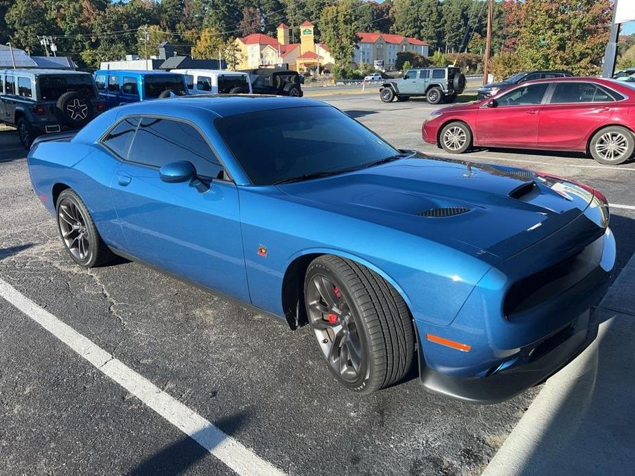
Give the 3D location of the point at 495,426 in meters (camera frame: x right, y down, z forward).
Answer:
(0.85, 0.91, 2.40)

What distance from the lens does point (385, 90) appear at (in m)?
26.2

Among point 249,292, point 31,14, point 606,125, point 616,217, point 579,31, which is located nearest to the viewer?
point 249,292

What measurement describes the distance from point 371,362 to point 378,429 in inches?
12.6

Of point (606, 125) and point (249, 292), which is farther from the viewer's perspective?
point (606, 125)

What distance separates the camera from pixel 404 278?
7.34ft

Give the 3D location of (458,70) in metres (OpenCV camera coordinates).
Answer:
(7.04, -8.39, 25.06)

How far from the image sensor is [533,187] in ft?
9.77

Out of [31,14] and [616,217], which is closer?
[616,217]

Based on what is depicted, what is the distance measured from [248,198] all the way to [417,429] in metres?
1.52

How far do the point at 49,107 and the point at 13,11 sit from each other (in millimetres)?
80628

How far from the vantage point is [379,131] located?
13.8m

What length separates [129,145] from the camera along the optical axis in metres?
3.85

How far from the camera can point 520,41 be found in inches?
977

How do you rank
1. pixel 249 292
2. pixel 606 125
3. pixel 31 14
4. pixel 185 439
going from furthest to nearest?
1. pixel 31 14
2. pixel 606 125
3. pixel 249 292
4. pixel 185 439

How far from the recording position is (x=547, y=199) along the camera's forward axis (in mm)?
2768

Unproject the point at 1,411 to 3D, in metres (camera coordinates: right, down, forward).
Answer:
(-1.66, 0.91, 2.63)

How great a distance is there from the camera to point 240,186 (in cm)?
297

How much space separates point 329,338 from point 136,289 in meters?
1.98

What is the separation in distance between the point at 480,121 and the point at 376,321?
26.5ft

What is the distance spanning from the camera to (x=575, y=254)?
7.86 ft

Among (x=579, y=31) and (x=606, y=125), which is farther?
(x=579, y=31)

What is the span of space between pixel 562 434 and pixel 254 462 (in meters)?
1.42
